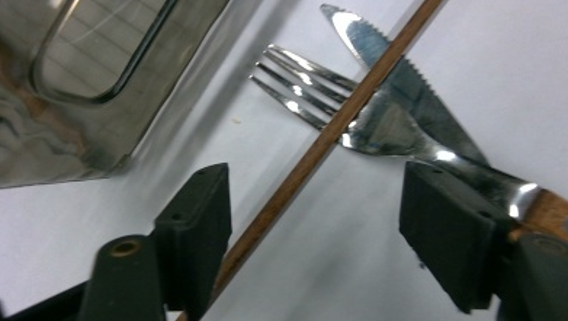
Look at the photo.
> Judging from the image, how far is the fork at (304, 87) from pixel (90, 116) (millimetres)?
The estimated distance from pixel (90, 116) to the fork at (304, 87) is 75 mm.
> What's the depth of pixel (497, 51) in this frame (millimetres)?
Looking through the camera, pixel (497, 51) is about 116 mm away.
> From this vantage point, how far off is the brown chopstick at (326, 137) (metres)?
The brown chopstick at (326, 137) lies at roughly 0.124 m from the camera.
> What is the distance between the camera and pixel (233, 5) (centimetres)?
Pixel (233, 5) lies at roughly 13.0 cm from the camera.
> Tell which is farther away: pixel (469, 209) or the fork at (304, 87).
Between pixel (469, 209) and the fork at (304, 87), the greater distance from the camera belongs to the fork at (304, 87).
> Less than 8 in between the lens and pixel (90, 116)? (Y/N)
Y
